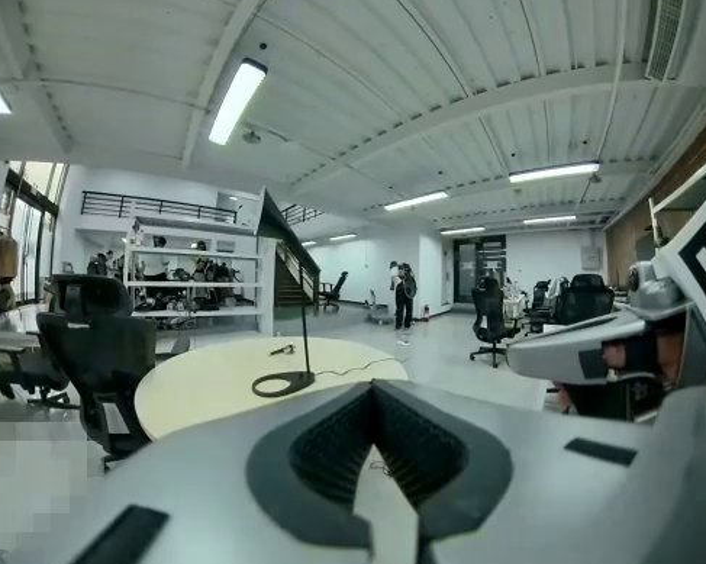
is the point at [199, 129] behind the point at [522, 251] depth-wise no
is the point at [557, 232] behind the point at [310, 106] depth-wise yes
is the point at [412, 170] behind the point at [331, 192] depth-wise no
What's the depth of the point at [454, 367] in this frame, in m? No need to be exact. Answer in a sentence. The distance from the camera to the point at [454, 367] is 2.7 m.
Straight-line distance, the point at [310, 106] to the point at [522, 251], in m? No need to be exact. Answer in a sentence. Measured point to point, the point at [310, 106] and the point at [522, 251] are 6.0 m apart.
